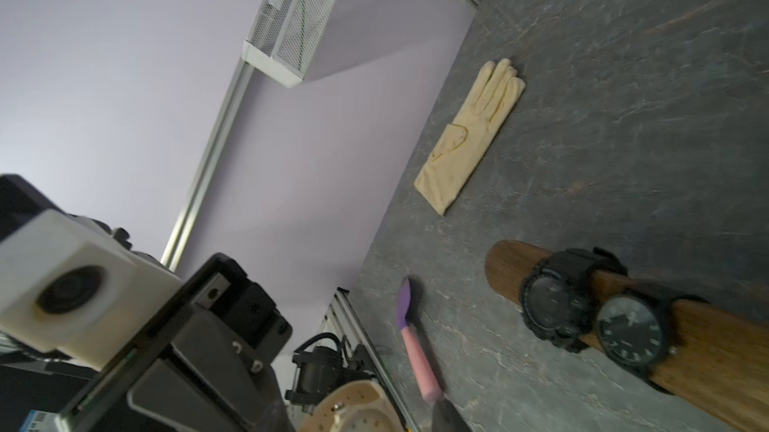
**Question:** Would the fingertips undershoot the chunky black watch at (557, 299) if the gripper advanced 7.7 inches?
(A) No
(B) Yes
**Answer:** A

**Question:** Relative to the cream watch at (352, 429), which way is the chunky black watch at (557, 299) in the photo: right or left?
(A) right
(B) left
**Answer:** A

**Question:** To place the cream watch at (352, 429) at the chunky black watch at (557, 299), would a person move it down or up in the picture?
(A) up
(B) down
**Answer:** A

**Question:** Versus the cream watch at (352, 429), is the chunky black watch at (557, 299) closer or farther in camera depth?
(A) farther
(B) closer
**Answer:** A

